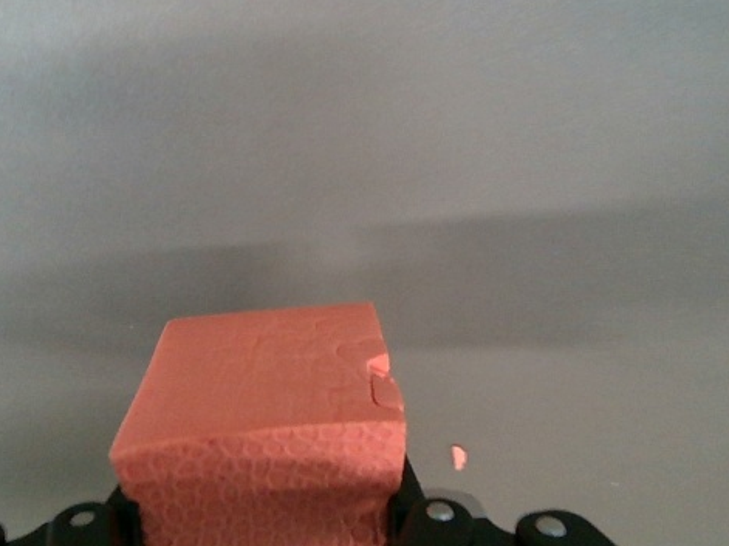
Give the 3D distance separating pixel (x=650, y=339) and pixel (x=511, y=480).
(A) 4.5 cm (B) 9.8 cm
B
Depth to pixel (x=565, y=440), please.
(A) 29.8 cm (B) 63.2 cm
A
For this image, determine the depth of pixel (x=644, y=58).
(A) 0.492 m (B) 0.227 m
B
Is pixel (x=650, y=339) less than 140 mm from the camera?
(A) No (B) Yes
A
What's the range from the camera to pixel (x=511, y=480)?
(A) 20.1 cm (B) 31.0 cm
B
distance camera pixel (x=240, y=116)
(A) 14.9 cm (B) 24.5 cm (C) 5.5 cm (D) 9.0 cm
B
